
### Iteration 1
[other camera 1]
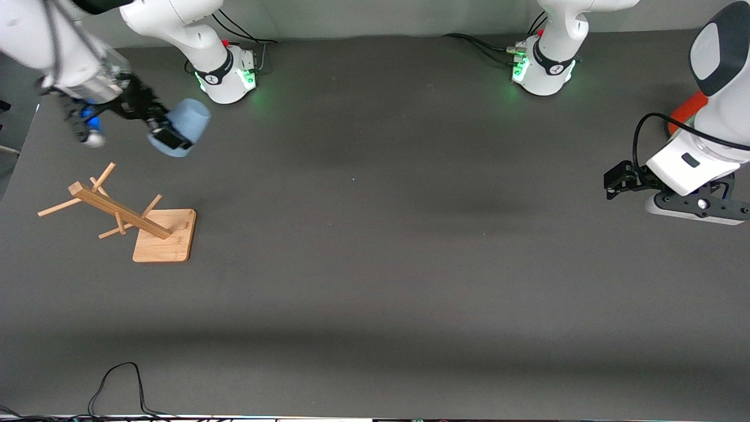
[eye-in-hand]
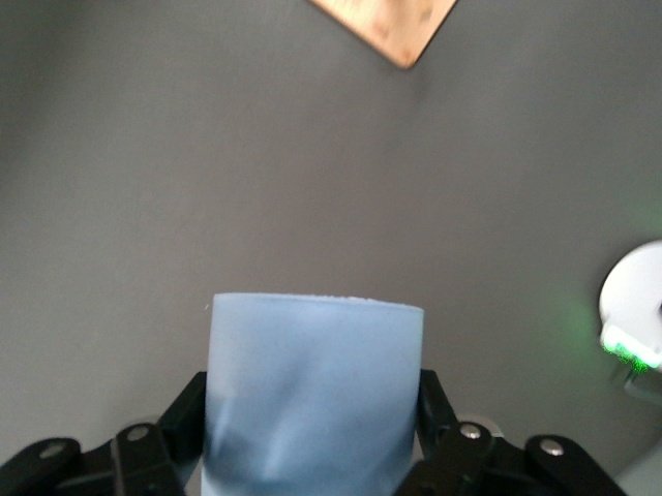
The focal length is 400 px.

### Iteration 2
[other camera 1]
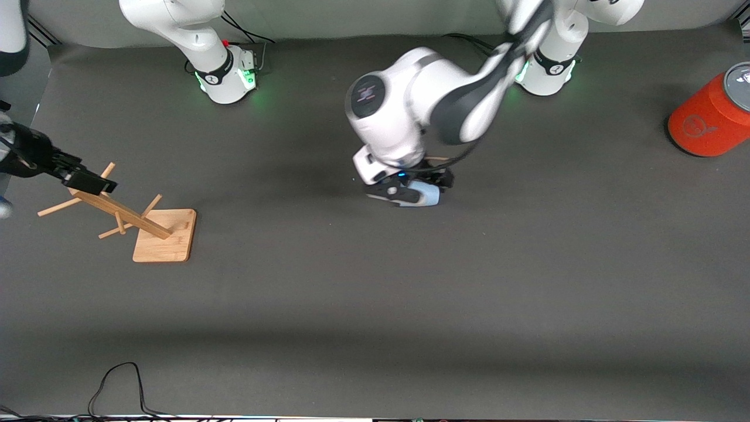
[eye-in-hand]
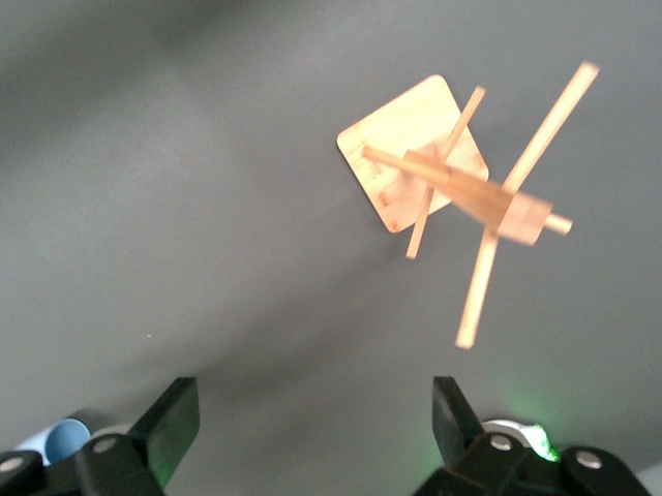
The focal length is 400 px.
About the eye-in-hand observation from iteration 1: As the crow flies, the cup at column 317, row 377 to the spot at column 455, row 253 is 0.469 meters.
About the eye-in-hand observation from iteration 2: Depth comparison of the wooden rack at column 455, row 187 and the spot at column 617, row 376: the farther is the spot at column 617, row 376.
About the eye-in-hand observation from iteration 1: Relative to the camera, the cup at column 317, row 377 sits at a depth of 0.112 meters.
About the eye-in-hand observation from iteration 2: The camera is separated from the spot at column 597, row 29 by 0.517 meters.
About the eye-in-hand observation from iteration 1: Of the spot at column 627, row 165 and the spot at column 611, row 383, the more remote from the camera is the spot at column 611, row 383.
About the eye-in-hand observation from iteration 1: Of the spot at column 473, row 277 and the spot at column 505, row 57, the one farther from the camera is the spot at column 473, row 277.
